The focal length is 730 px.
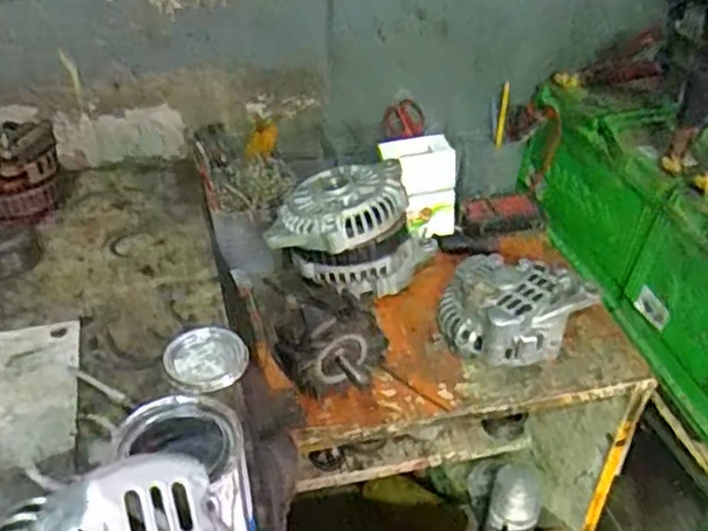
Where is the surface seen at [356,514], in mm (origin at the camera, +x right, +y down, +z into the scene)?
(3, 384, 1132)

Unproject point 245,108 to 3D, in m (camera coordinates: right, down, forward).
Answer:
(-0.150, -0.216, 1.004)

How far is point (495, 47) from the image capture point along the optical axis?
1.038 m

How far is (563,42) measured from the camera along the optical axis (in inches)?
41.22

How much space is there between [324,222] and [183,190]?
0.217m

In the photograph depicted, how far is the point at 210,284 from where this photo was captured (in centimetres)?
75.5

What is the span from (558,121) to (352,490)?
63.1cm

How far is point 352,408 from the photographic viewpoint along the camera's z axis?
0.727 metres

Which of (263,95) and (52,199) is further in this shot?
(263,95)

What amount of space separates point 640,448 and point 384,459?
455 mm

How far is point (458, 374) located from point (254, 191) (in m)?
0.299

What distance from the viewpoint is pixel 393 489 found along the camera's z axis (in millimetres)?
1128

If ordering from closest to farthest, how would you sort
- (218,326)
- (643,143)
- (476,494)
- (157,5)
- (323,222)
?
(218,326)
(323,222)
(157,5)
(643,143)
(476,494)

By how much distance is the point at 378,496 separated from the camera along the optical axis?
3.710 ft

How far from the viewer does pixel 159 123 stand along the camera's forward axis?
3.207 ft

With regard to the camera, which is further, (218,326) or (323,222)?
(323,222)

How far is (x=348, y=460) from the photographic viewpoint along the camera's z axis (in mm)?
1002

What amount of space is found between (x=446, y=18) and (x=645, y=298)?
455 mm

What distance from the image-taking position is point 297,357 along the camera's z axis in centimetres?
68.5

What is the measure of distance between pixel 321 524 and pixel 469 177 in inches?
22.55

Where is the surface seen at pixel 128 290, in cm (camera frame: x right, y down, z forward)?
(-23.0, 2.6, 74.4)

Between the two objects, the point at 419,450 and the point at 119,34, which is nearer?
the point at 119,34

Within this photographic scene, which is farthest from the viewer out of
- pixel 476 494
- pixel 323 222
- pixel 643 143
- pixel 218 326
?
pixel 476 494
